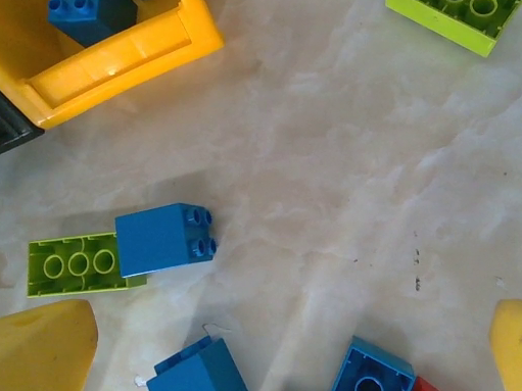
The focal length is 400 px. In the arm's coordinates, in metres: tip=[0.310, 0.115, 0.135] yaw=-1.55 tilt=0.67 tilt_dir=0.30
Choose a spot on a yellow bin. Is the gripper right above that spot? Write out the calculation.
Yellow bin: pixel (53, 78)
Going straight down, the gripper lands at: (343, 277)
Gap right in the picture: about -0.149 m
Gap up in the picture: about 0.108 m
Picture right, in the arm's axes = (cos(yaw), sin(yaw)) = (cos(-1.55), sin(-1.55)) = (0.021, -1.000)
Picture up, in the arm's axes = (-sin(yaw), cos(yaw)) = (1.000, 0.021)
Move = gap right * picture right + gap up * picture up = -0.149 * (0.021, -1.000) + 0.108 * (1.000, 0.021) = (0.105, 0.151) m
Goal = tip + move = (0.310, 0.115) + (0.105, 0.151) = (0.415, 0.266) m
Distance to move = sqrt(0.105^2 + 0.151^2) = 0.184 m
Lined up (within 0.02 m)? 0.184 >= 0.02, so no
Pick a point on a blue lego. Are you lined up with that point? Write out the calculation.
Blue lego: pixel (199, 378)
Going straight down, the gripper lands at: (343, 277)
Gap right in the picture: about -0.066 m
Gap up in the picture: about -0.045 m
Picture right, in the arm's axes = (cos(yaw), sin(yaw)) = (cos(-1.55), sin(-1.55)) = (0.021, -1.000)
Picture up, in the arm's axes = (-sin(yaw), cos(yaw)) = (1.000, 0.021)
Move = gap right * picture right + gap up * picture up = -0.066 * (0.021, -1.000) + (-0.045) * (1.000, 0.021) = (-0.046, 0.065) m
Goal = tip + move = (0.310, 0.115) + (-0.046, 0.065) = (0.264, 0.180) m
Distance to move = sqrt((-0.046)^2 + 0.065^2) = 0.080 m
Lined up (within 0.02 m)? 0.080 >= 0.02, so no
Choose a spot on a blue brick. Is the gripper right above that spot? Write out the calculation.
Blue brick: pixel (90, 8)
Going straight down, the gripper lands at: (343, 277)
Gap right in the picture: about -0.131 m
Gap up in the picture: about 0.148 m
Picture right, in the arm's axes = (cos(yaw), sin(yaw)) = (cos(-1.55), sin(-1.55)) = (0.021, -1.000)
Picture up, in the arm's axes = (-sin(yaw), cos(yaw)) = (1.000, 0.021)
Move = gap right * picture right + gap up * picture up = -0.131 * (0.021, -1.000) + 0.148 * (1.000, 0.021) = (0.145, 0.134) m
Goal = tip + move = (0.310, 0.115) + (0.145, 0.134) = (0.455, 0.249) m
Distance to move = sqrt(0.145^2 + 0.134^2) = 0.197 m
Lined up (within 0.02 m)? 0.197 >= 0.02, so no
